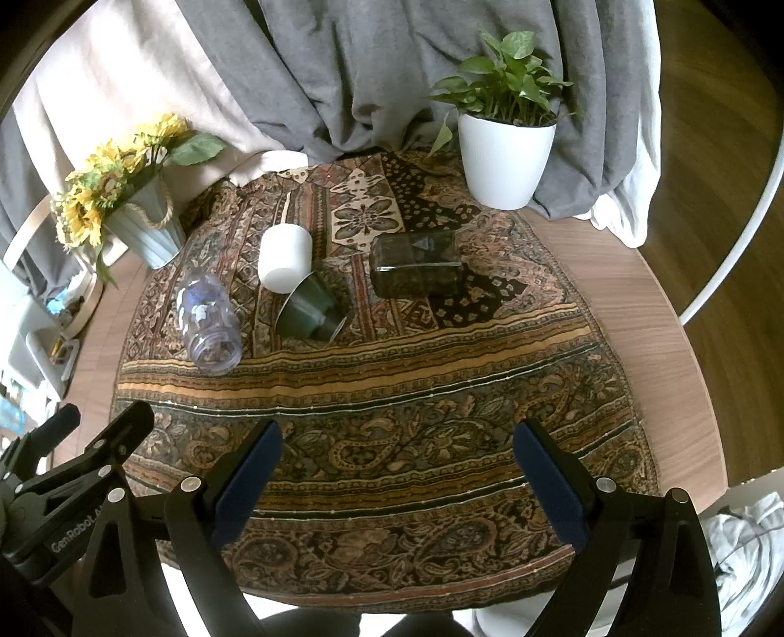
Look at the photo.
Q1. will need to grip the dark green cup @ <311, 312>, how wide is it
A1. Just about 6.3 centimeters.

